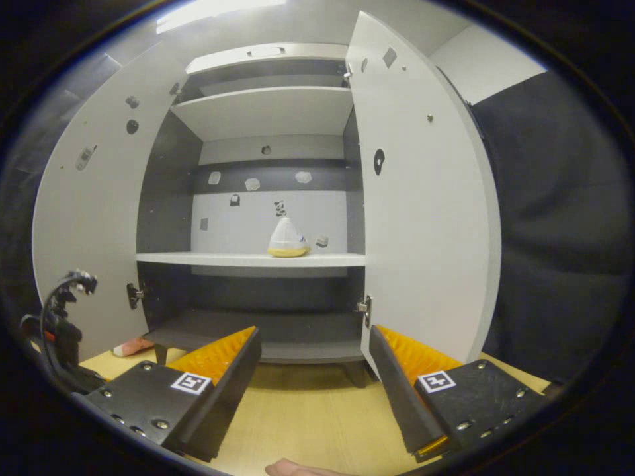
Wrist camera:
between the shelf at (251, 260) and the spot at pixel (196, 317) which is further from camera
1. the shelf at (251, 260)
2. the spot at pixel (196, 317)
2. the spot at pixel (196, 317)
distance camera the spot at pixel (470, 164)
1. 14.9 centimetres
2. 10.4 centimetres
2. 10.4 centimetres
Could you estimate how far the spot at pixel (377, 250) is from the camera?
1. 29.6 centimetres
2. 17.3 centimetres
1. 29.6 centimetres
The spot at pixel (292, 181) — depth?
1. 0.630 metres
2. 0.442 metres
1. 0.630 metres
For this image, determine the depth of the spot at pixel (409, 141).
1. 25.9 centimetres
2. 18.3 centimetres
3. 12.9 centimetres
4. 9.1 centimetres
2. 18.3 centimetres
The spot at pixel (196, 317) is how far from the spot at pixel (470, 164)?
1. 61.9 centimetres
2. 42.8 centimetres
1. 61.9 centimetres
